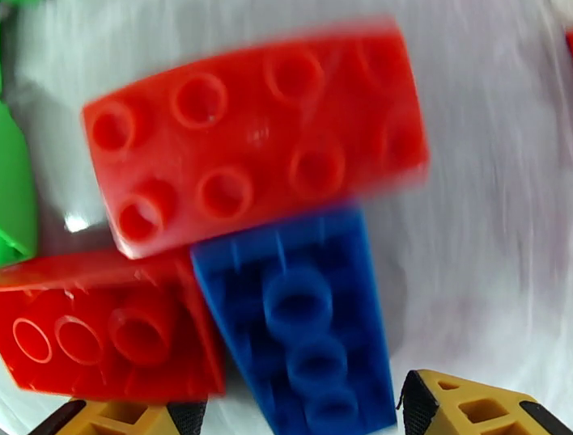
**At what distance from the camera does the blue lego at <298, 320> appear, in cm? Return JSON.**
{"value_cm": 6.5}

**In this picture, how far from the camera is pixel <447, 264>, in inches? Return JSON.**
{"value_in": 3.6}

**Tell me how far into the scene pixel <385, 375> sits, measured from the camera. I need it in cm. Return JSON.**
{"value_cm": 7.1}

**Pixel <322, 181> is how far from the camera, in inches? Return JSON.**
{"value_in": 2.3}

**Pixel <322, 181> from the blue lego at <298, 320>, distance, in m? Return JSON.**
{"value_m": 0.027}

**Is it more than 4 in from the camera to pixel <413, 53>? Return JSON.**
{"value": false}

